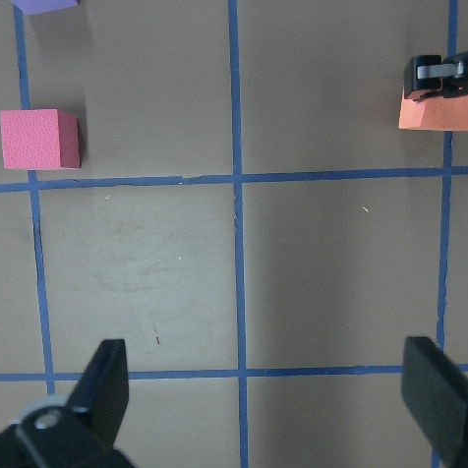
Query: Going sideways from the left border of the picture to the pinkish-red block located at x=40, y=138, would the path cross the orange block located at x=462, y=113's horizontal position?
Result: no
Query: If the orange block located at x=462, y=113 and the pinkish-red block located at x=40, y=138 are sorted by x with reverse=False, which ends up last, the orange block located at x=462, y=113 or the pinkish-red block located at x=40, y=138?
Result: the orange block
